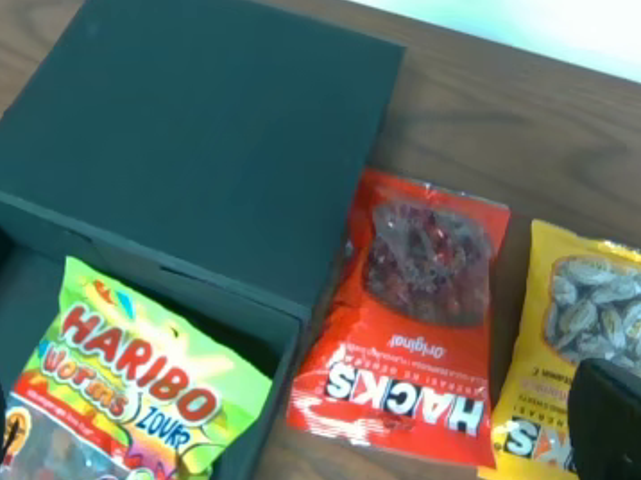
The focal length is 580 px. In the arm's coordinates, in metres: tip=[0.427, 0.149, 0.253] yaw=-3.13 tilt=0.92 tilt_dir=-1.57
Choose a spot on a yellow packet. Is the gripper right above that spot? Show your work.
Yellow packet: at (618, 303)
Going straight down, the gripper lands at: (273, 474)
Offset right in the picture ≈ 0.205 m
Offset up in the picture ≈ 0.092 m
Picture right, in the arm's axes = (cos(yaw), sin(yaw)) = (cos(-3.13), sin(-3.13)) = (-1.000, -0.012)
Picture up, in the arm's axes = (-sin(yaw), cos(yaw)) = (0.012, -1.000)
Move = offset right × picture right + offset up × picture up = 0.205 × (-1.000, -0.012) + 0.092 × (0.012, -1.000) = (-0.204, -0.094) m
Target = tip + move = (0.427, 0.149) + (-0.204, -0.094) = (0.223, 0.055) m
Distance to move = √((-0.204)² + (-0.094)²) = 0.225 m
Lined up (within 0.02 m)? 0.225 ≥ 0.02, so no
